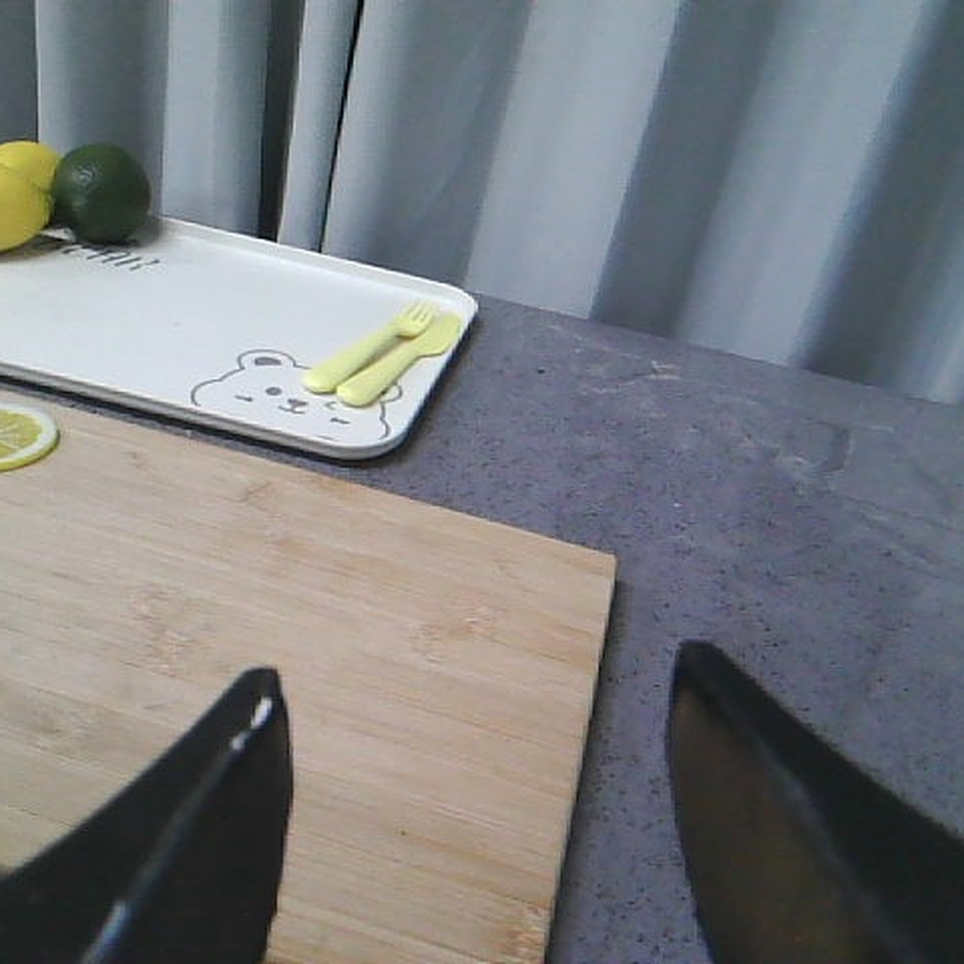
Operator: How far do the fingertips need to slide left or right to match up with the cutting board at pixel column 39, row 621?
1) 0.165 meters to the right
2) 0.165 meters to the left
Robot: 2
Operator: Along the direction of approach, how far does the cutting board at pixel column 39, row 621 lie ahead of the tips?
1) 0.228 meters
2) 0.384 meters
Robot: 1
